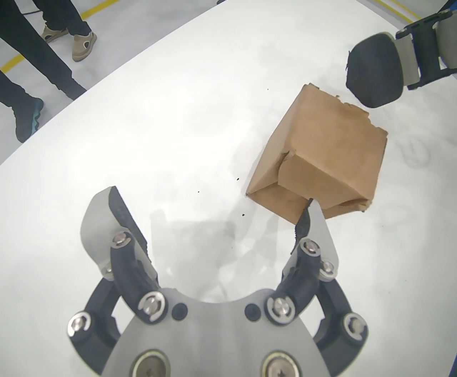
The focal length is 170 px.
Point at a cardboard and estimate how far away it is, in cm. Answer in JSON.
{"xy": [324, 152], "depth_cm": 10.7}
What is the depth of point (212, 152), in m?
0.199
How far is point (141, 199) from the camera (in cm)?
17.4
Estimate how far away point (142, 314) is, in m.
0.054
